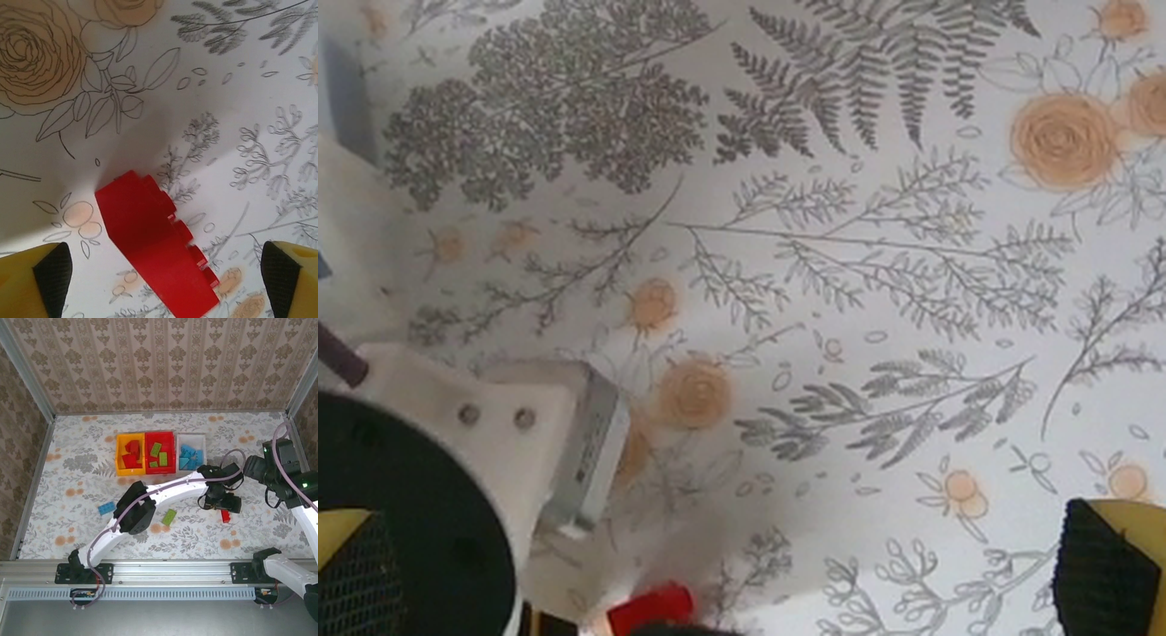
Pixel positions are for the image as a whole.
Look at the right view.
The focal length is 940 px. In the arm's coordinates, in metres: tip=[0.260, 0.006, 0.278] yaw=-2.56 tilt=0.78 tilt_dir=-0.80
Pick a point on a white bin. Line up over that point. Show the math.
White bin: pixel (323, 95)
Where the gripper would land: (848, 514)
Offset right in the image ≈ -0.193 m
Offset up in the image ≈ 0.159 m
Image right, in the arm's axes = (cos(yaw), sin(yaw)) = (cos(-2.56), sin(-2.56)) = (-0.836, -0.549)
Image up, in the arm's axes = (-sin(yaw), cos(yaw)) = (0.549, -0.836)
Move = offset right · image right + offset up · image up = -0.193 · (-0.836, -0.549) + 0.159 · (0.549, -0.836) = (0.249, -0.027) m
Target = tip + move = (0.260, 0.006) + (0.249, -0.027) = (0.509, -0.021) m
Distance to move = √(0.249² + (-0.027)²) = 0.250 m
Lined up before the move (within 0.02 m)? 0.250 ≥ 0.02, so no
